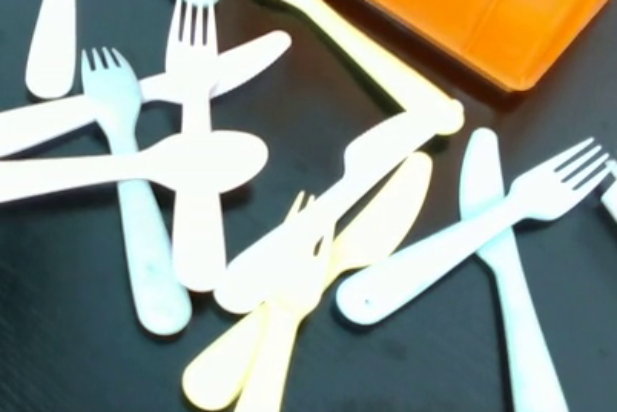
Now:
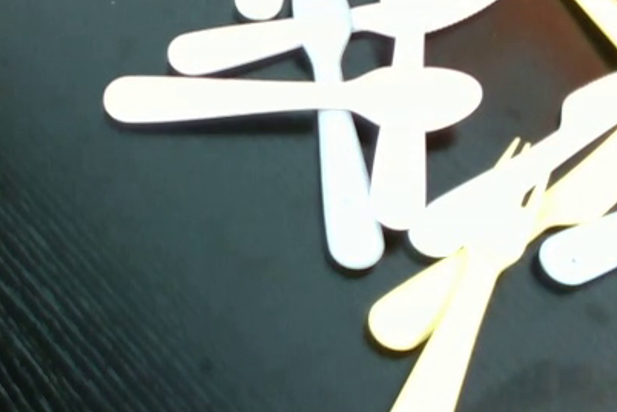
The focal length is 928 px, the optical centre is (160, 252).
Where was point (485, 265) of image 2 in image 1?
[286, 317]
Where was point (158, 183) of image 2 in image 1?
out of view
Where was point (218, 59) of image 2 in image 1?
[14, 140]
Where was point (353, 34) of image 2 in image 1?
[144, 104]
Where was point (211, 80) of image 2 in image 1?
[8, 163]
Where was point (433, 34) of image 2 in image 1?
[218, 99]
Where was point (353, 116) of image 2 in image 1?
[151, 184]
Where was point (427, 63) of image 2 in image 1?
[214, 127]
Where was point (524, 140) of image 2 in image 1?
[308, 193]
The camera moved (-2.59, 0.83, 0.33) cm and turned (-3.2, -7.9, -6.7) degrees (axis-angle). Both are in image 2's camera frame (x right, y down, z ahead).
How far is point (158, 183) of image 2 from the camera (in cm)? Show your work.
In image 1: out of view, so can't triangulate
Depth ≈ 37.8 cm
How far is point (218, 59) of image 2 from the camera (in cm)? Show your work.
In image 1: (14, 140)
Lens distortion: small
Corrected for the turn = (14, 140) rotated by (3.2, 7.9, 6.7) degrees = (159, 80)
Shift in x = 159 - 218 = -59 px
Pixels from centre = 159 - 160 = -1 px
Depth = (focal length × move right - pixels from centre × move ahead) / shift = (928 × (-2.59) - (-1) × 0.33) / (-59) = (-2403.52 - (-0.33)) / (-59) = -2403.19 / (-59) = 40.7 cm
